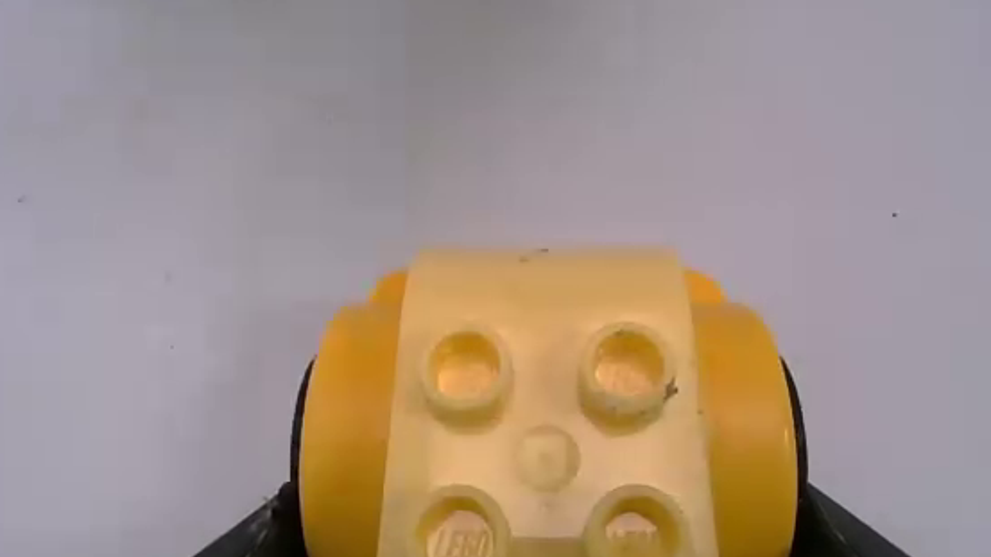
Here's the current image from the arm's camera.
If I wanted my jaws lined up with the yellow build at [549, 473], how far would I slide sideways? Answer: Right 0.001 m
